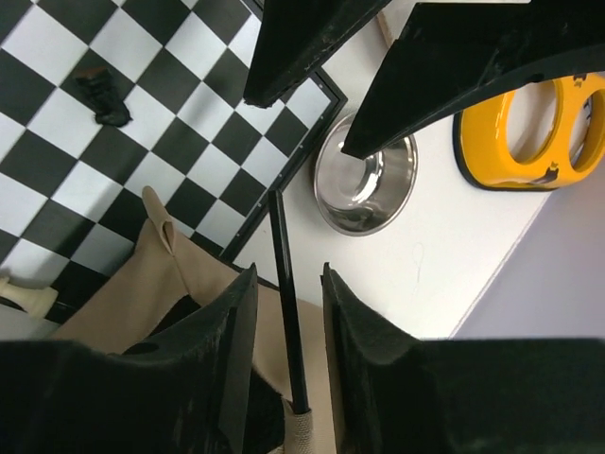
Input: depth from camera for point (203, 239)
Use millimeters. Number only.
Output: 345
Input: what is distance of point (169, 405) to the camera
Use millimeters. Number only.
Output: 54
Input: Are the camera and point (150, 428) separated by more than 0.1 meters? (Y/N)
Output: N
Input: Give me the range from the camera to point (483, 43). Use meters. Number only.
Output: 0.146
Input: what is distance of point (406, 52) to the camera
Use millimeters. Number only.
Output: 169
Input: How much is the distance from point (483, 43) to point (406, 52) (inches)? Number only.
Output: 1.4
